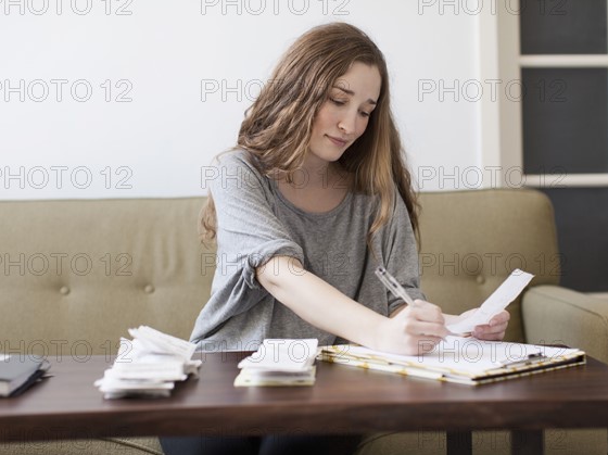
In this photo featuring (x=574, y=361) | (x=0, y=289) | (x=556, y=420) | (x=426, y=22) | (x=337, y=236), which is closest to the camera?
(x=556, y=420)

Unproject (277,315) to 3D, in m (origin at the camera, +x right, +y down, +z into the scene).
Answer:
(-0.05, 0.17, 1.65)

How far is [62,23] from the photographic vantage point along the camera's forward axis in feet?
8.03

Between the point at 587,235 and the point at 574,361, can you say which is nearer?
the point at 574,361

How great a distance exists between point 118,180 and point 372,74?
102cm

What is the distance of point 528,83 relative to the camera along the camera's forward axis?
2.72 m

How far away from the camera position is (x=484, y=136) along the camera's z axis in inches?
101

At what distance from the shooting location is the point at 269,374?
116 cm

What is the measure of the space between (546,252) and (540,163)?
54cm

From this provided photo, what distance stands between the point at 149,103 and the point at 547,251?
47.3 inches

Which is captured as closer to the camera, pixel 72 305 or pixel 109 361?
pixel 109 361

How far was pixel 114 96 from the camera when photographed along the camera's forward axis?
2456 millimetres

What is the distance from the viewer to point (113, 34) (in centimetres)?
246

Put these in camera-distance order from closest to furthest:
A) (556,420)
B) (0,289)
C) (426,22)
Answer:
(556,420) → (0,289) → (426,22)

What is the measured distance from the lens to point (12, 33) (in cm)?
244

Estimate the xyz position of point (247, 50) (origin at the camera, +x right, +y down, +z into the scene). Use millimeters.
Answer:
(-168, -521, 2487)

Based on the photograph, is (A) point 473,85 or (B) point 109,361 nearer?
(B) point 109,361

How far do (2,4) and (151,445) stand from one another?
1.45 meters

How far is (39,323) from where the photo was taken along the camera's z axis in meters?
2.09

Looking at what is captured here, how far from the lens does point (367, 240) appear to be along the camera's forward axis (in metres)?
1.77

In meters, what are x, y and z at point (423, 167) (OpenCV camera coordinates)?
(0.36, -0.18, 2.56)

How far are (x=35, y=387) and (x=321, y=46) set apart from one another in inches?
34.8

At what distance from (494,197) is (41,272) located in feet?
3.95
